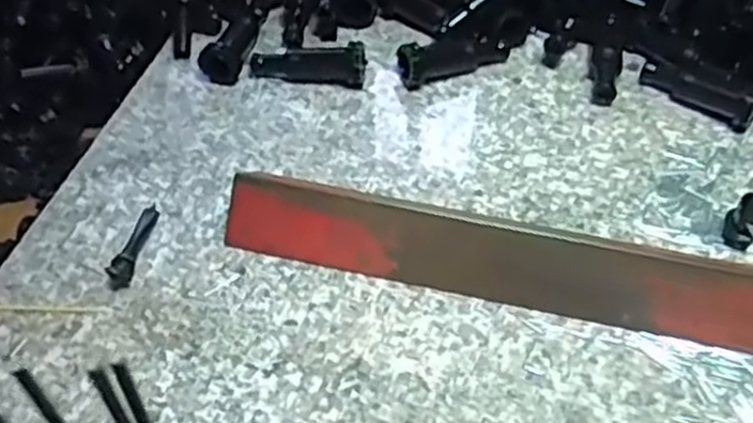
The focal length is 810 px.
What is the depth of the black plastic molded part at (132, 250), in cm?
38.8
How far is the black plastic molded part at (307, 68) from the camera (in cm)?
46.4
